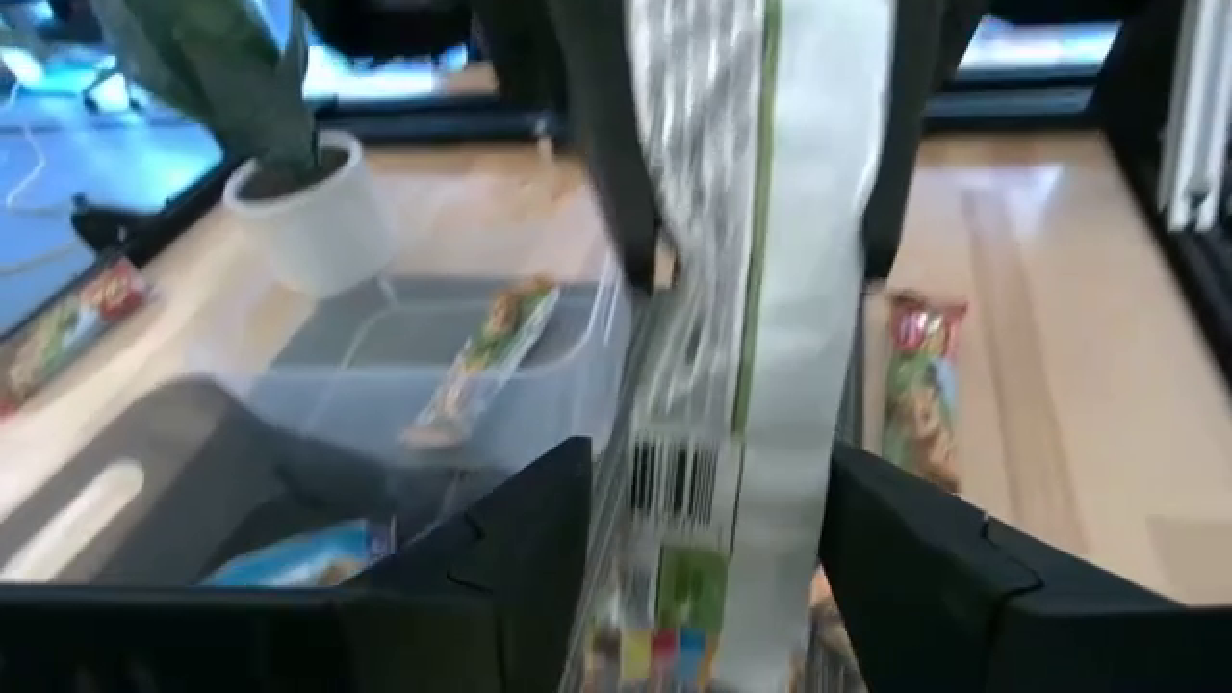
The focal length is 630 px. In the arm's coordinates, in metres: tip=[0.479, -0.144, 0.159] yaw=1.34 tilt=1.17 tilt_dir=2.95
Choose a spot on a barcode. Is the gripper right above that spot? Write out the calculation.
Barcode: pixel (676, 480)
Where the gripper would land: (679, 461)
Gap right in the image ≈ -0.001 m
Gap up in the image ≈ -0.015 m
Image right, in the arm's axes = (cos(yaw), sin(yaw)) = (cos(1.34), sin(1.34)) = (0.229, 0.973)
Image up, in the arm's axes = (-sin(yaw), cos(yaw)) = (-0.973, 0.229)
Move = gap right × image right + gap up × image up = -0.001 × (0.229, 0.973) + (-0.015) × (-0.973, 0.229) = (0.014, -0.004) m
New position = tip + move = (0.479, -0.144) + (0.014, -0.004) = (0.493, -0.148) m
Distance to move = √(0.014² + (-0.004)²) = 0.015 m
Lined up (within 0.02 m)? 0.015 < 0.02, so yes
